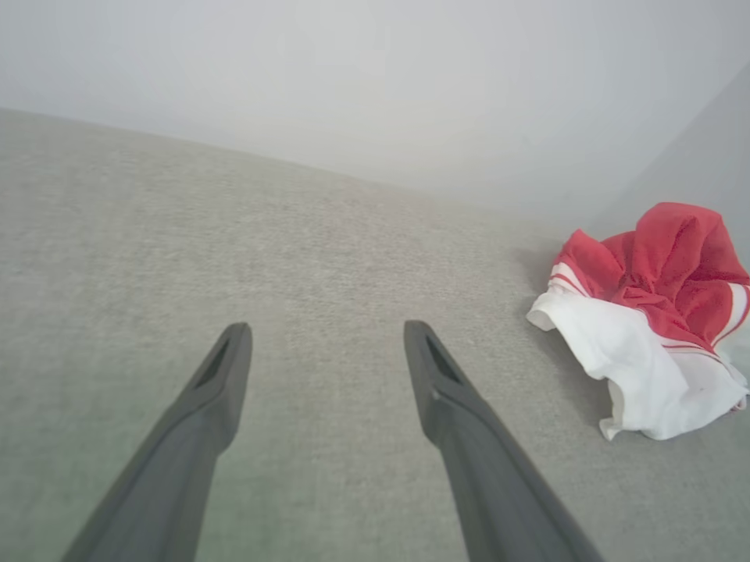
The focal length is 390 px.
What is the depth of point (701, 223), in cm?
25.0
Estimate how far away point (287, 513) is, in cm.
14.1
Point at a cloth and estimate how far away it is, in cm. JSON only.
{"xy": [656, 311], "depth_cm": 27.4}
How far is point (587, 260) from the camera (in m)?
0.28
